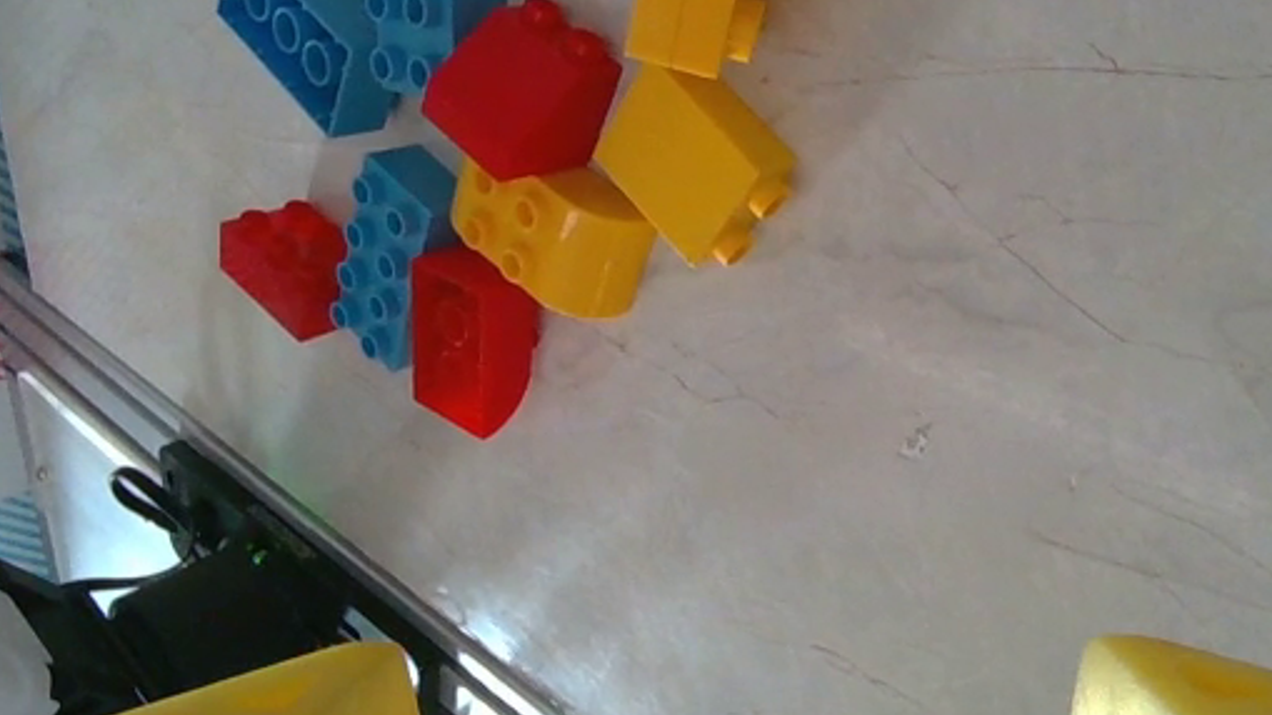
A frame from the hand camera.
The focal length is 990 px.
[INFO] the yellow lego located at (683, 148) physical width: 0.041 m
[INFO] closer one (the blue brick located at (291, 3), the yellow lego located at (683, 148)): the yellow lego
